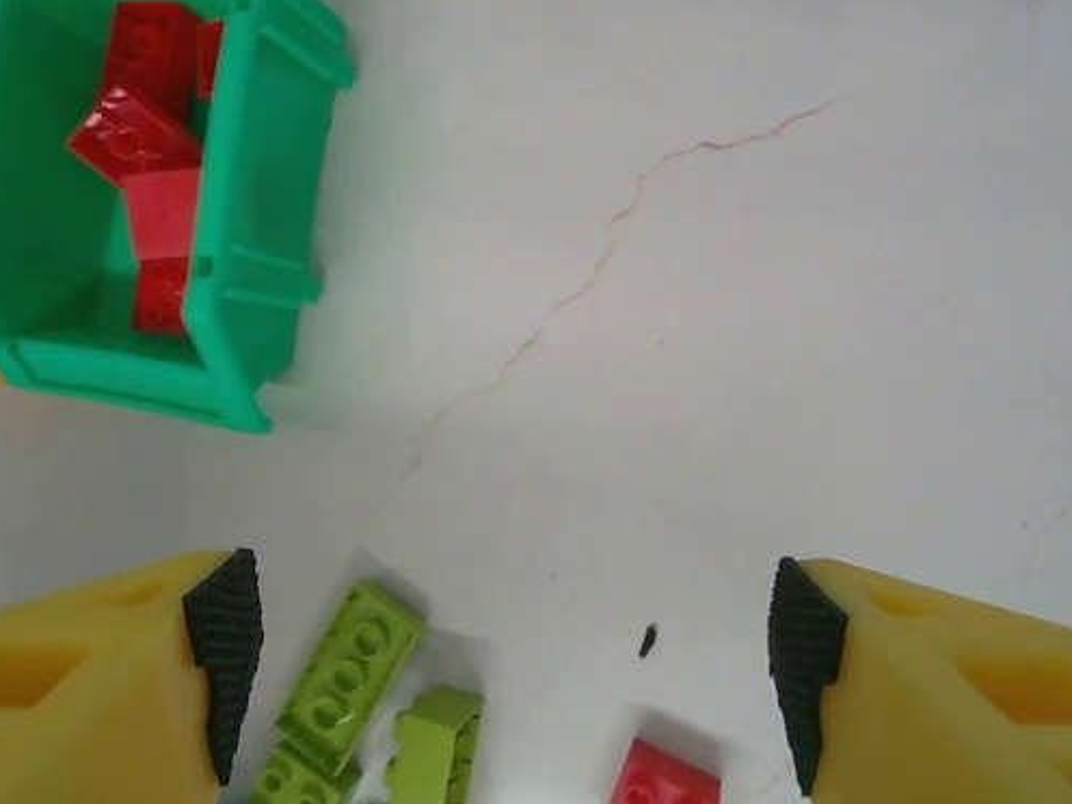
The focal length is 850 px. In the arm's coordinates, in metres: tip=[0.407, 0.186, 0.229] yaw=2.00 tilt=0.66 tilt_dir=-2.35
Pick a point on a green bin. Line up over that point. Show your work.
Green bin: pixel (29, 260)
Spot straight below the gripper: (673, 473)
Gap right in the image ≈ -0.247 m
Gap up in the image ≈ 0.079 m
Image right, in the arm's axes = (cos(yaw), sin(yaw)) = (cos(2.00), sin(2.00)) = (-0.416, 0.909)
Image up, in the arm's axes = (-sin(yaw), cos(yaw)) = (-0.909, -0.416)
Move = gap right × image right + gap up × image up = -0.247 × (-0.416, 0.909) + 0.079 × (-0.909, -0.416) = (0.031, -0.257) m
New position = tip + move = (0.407, 0.186) + (0.031, -0.257) = (0.438, -0.071) m
Length of the move = √(0.031² + (-0.257)²) = 0.259 m
Lined up already (within 0.02 m)? 0.259 ≥ 0.02, so no
